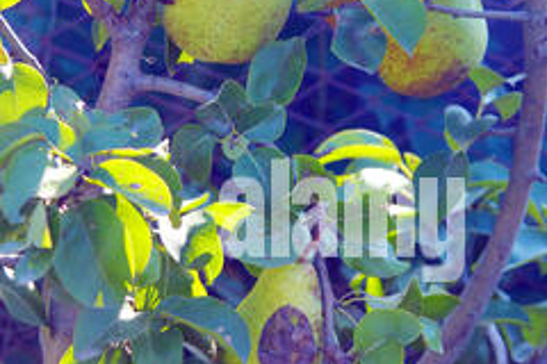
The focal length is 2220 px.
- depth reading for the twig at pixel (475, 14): 1.31 metres
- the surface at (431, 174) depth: 1.38 metres
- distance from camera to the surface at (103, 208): 1.15 metres
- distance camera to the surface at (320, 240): 1.30 metres
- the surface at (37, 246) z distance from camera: 1.16 metres
